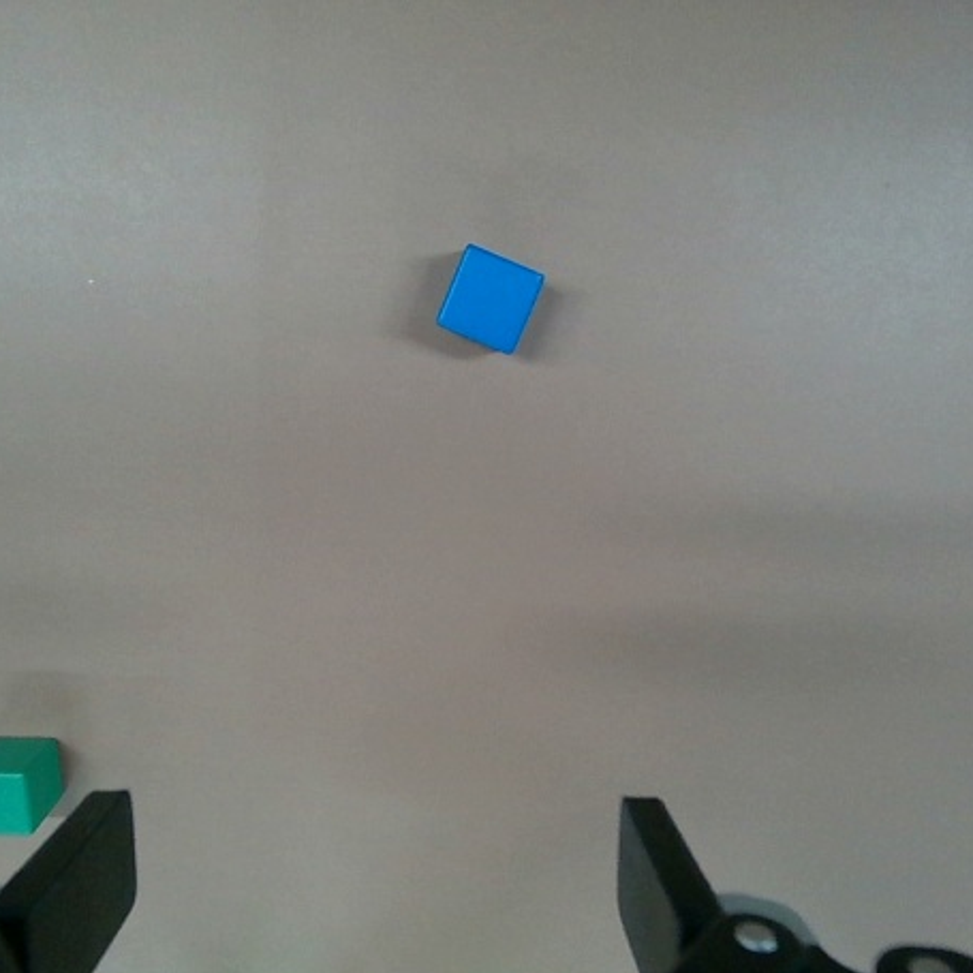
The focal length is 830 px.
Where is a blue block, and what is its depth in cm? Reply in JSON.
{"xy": [492, 298], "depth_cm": 48.5}
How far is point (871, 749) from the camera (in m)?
0.612
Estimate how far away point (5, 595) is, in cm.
58.0
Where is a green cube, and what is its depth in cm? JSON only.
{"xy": [7, 781], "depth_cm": 56.4}
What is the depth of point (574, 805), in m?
0.624
